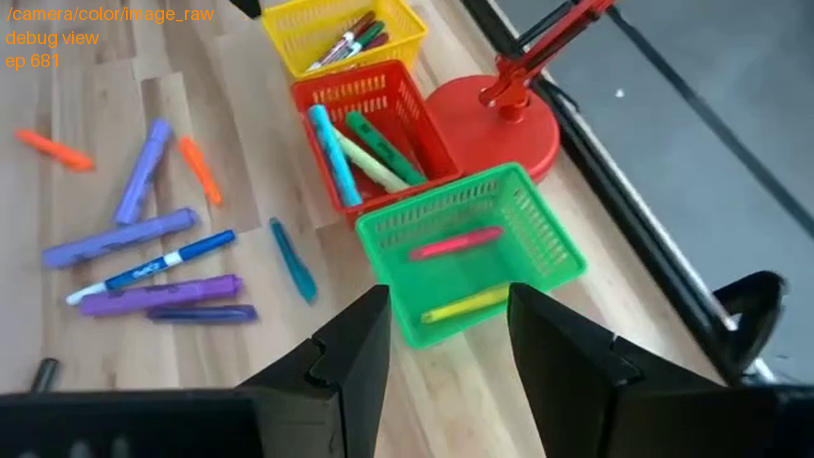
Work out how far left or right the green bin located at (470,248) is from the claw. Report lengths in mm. right 41
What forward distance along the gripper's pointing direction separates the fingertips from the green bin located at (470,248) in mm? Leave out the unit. 253
